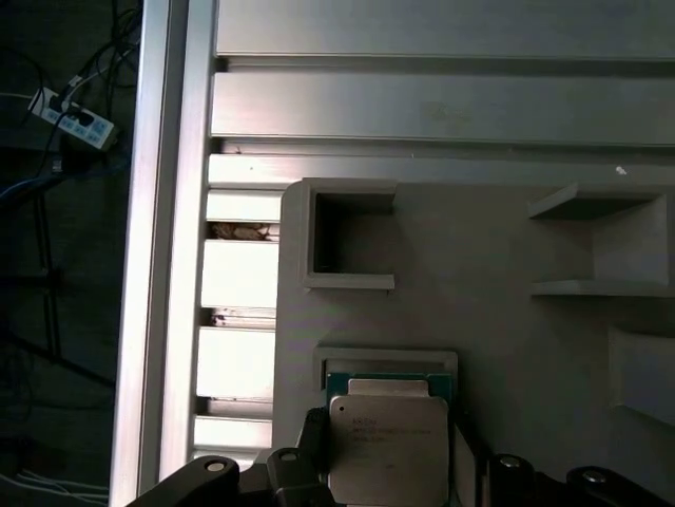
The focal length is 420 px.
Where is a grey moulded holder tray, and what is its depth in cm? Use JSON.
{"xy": [341, 206], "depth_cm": 17.0}
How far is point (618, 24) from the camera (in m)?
0.188
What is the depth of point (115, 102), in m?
1.058
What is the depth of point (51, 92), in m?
1.049
